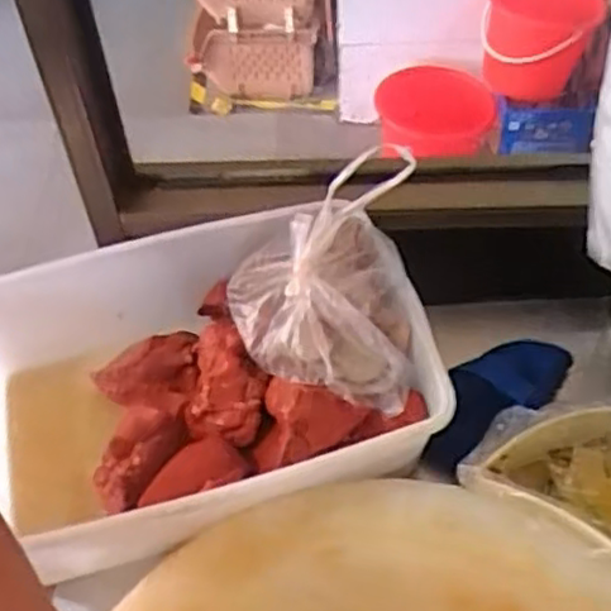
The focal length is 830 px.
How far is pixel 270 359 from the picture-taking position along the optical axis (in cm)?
70.8

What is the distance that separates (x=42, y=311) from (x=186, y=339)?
136mm

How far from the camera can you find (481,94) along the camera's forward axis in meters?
2.05

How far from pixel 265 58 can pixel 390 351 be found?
1.85m

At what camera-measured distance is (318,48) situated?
7.629 feet

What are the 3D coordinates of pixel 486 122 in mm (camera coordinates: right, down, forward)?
(468, -475, 2108)

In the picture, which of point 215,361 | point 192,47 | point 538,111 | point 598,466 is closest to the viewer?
point 598,466

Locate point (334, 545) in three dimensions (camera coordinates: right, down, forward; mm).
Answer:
(22, 178, 618)

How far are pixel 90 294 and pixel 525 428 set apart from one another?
0.41 meters

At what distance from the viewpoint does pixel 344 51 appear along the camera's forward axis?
2297 millimetres

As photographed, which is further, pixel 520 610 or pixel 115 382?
pixel 115 382

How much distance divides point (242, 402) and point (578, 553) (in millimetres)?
295

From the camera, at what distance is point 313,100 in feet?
7.75

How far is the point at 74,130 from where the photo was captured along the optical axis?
2.329 ft

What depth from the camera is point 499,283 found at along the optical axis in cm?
85.0

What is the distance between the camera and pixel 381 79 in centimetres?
229.3

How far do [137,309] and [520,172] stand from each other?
1.306 feet

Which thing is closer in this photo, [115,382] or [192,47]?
[115,382]

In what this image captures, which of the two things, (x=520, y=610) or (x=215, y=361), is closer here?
(x=520, y=610)

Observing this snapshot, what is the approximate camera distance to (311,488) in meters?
0.65

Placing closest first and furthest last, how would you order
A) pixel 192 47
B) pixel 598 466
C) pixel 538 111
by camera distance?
pixel 598 466 < pixel 538 111 < pixel 192 47

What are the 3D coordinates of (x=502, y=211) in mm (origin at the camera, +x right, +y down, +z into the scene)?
(195, -93, 807)

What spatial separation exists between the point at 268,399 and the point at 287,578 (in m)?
0.16
